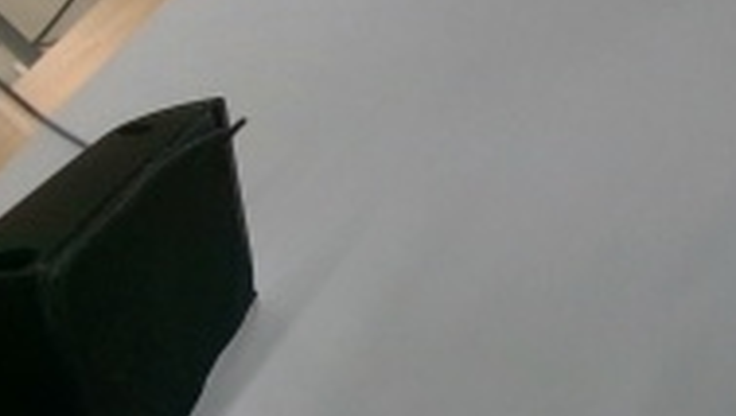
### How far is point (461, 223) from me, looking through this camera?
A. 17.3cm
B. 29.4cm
B.

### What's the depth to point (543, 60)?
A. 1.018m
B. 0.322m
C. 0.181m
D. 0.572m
B.

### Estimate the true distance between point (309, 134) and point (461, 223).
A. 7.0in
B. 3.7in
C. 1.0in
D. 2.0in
B.

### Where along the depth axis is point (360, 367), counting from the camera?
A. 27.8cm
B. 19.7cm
A.

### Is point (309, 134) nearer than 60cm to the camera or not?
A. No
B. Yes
B.

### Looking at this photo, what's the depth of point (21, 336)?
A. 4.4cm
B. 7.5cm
B.

